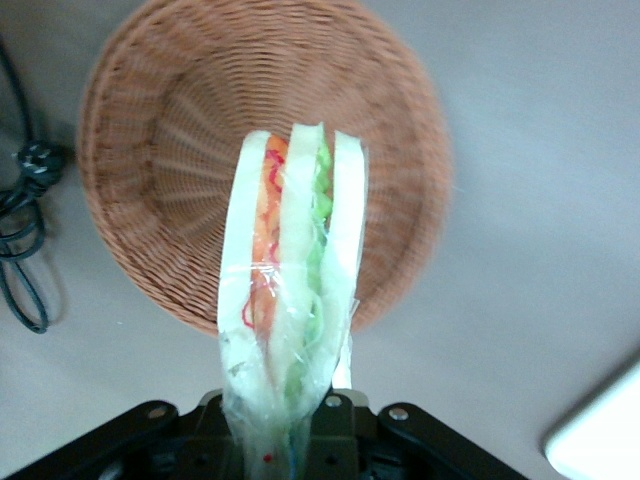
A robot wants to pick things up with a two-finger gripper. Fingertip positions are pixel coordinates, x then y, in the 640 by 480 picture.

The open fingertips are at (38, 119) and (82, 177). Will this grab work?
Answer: No

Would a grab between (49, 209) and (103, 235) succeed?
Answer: No

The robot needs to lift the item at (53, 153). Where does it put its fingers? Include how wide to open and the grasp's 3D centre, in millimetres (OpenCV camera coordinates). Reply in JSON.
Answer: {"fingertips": [[19, 133], [64, 190]], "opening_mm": 59, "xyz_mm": [-259, -76, 356]}

